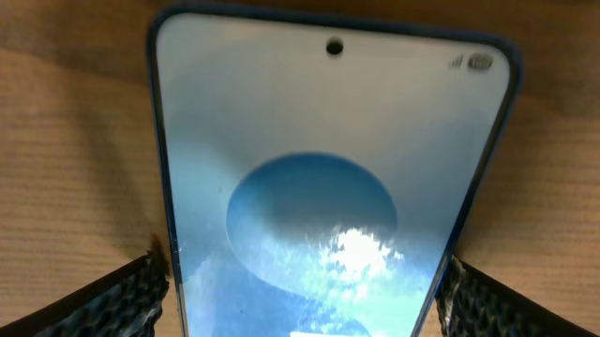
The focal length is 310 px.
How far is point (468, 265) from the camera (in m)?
0.089
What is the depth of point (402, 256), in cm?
8.3
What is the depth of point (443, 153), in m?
0.070
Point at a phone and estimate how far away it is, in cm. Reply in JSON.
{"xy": [319, 140], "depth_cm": 6.9}
